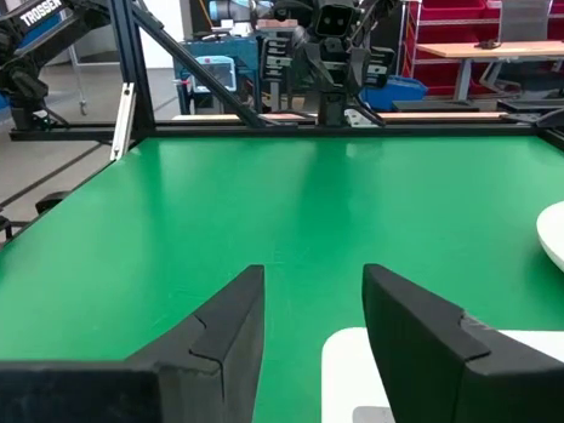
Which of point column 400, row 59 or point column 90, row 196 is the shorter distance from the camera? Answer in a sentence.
Of the two, point column 400, row 59 and point column 90, row 196, the one nearest the camera is point column 90, row 196.
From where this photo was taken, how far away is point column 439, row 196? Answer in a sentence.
Judging by eye, point column 439, row 196 is 49.3 centimeters from the camera.
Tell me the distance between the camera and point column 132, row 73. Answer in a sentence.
From where the picture was taken, point column 132, row 73 is about 70.0 centimeters away.
